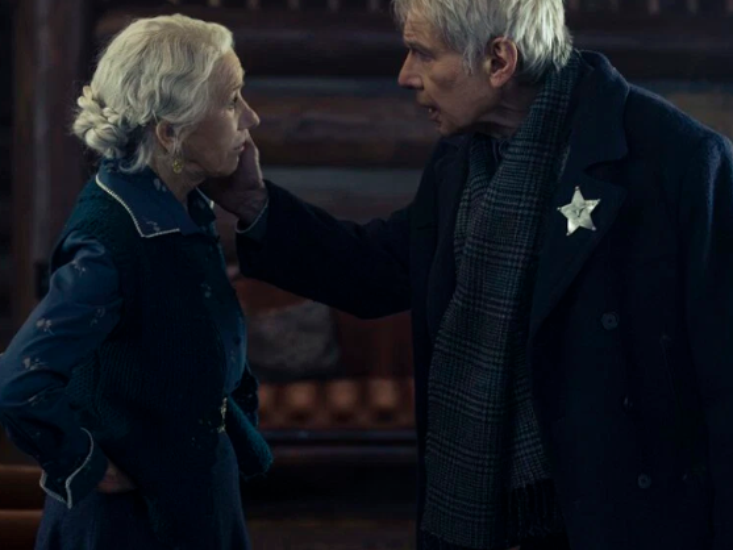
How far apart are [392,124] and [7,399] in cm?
770

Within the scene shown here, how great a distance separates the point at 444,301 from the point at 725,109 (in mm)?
6959

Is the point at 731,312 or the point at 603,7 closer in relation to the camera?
the point at 731,312

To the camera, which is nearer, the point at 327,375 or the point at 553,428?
the point at 553,428

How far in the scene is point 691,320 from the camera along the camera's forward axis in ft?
14.9

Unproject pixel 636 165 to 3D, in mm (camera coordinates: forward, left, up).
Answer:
(4641, -431, 176)

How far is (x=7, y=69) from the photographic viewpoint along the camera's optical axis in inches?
571

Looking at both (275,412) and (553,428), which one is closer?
(553,428)

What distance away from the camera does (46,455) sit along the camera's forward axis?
14.3 feet

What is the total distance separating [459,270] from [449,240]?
15cm

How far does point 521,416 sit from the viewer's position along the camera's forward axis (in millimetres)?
4788

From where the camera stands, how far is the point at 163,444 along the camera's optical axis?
462cm

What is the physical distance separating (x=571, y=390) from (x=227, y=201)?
988 millimetres

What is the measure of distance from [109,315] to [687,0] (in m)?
7.81

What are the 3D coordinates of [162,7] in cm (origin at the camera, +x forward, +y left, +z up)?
(1170, 82, 107)

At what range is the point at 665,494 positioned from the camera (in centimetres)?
465

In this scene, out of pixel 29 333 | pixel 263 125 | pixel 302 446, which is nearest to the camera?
pixel 29 333

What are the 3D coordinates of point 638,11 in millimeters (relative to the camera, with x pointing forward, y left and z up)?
(11884, -1114, 1080)

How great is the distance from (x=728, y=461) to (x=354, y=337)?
22.9 feet

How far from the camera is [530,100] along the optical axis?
4.98 m

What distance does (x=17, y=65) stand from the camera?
11.5 m

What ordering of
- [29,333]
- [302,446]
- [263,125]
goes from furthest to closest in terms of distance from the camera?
[263,125] > [302,446] > [29,333]

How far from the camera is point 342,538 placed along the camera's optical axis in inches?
384
